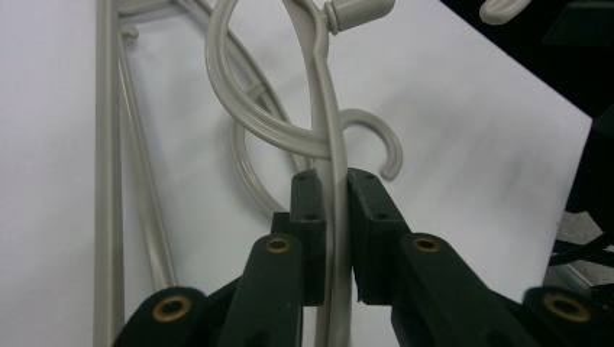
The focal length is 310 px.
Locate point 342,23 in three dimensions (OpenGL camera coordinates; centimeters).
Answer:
(1.8, 7.3, -15.2)

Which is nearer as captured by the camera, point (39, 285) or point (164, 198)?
point (39, 285)

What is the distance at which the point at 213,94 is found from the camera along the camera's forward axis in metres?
0.216

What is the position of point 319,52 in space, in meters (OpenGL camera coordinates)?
(0.006, 0.052, -0.134)

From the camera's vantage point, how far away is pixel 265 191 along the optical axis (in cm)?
19.1

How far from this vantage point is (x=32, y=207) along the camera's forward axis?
14.7 cm

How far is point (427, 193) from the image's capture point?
0.240 m

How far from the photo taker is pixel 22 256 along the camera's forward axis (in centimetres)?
13.7

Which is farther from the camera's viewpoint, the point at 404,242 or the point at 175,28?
the point at 175,28

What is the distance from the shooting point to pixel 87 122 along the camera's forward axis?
0.176 metres

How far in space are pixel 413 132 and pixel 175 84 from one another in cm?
19.1

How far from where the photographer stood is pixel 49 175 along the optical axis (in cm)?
15.6

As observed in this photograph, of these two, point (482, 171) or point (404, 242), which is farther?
point (482, 171)

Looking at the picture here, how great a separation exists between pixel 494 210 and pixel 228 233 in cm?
21.4

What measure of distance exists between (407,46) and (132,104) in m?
0.275

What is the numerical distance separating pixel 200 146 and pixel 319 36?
0.100 m

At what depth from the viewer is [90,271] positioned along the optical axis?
14.3 cm

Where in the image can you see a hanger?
[327, 136]
